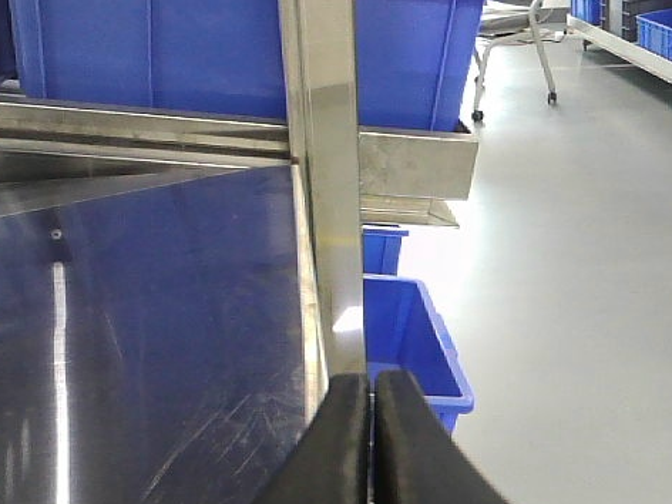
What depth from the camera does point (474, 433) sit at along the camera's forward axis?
141.2cm

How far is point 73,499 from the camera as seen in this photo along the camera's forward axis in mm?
308

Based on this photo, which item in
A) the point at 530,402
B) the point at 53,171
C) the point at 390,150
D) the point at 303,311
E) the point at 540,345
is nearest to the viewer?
the point at 303,311

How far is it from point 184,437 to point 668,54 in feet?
11.443

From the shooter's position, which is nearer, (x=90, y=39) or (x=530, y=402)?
(x=90, y=39)

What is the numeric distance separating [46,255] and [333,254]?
0.274 meters

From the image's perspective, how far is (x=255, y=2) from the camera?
0.679m

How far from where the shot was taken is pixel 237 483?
312 mm

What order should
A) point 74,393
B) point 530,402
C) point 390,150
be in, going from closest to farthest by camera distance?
point 74,393, point 390,150, point 530,402

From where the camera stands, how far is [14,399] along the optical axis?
0.368 m

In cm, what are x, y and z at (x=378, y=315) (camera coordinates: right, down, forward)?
(7.7, 11.6, 129.1)

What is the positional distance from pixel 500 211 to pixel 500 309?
2.059 feet

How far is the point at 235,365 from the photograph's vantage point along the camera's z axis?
1.274 ft

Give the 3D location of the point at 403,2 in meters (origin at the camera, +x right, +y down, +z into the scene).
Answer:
(0.066, -0.244, 0.689)

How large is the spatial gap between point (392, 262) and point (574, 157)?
1.658 meters

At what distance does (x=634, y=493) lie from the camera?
1248mm

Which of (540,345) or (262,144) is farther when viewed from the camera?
(540,345)

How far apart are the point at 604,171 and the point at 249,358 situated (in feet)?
8.195

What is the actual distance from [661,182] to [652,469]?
149.2cm

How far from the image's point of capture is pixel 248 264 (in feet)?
1.611

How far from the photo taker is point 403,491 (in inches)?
3.18

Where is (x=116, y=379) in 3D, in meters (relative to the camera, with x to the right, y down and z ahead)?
(-0.116, 0.067, 0.381)

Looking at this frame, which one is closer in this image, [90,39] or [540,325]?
[90,39]
